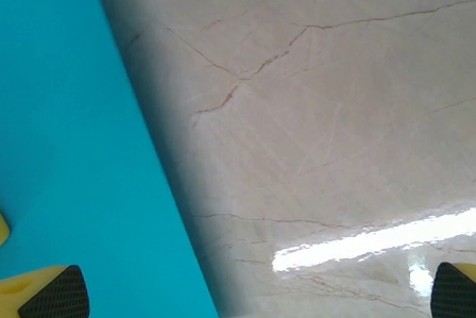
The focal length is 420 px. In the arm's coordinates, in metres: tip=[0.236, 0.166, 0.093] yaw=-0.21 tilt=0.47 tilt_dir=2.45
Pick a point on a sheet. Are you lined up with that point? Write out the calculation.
Sheet: at (56, 148)
Spot straight below the gripper: (344, 166)
Error right in the image ≈ -0.123 m
Error up in the image ≈ 0.002 m
Image right, in the arm's axes = (cos(yaw), sin(yaw)) = (cos(-0.21), sin(-0.21)) = (0.978, -0.208)
Image up, in the arm's axes = (-sin(yaw), cos(yaw)) = (0.208, 0.978)
Move = error right × image right + error up × image up = -0.123 × (0.978, -0.208) + 0.002 × (0.208, 0.978) = (-0.120, 0.028) m
Target = tip + move = (0.236, 0.166) + (-0.120, 0.028) = (0.116, 0.194) m
Length of the move = √((-0.120)² + 0.028²) = 0.123 m
Lined up (within 0.02 m)? 0.123 ≥ 0.02, so no
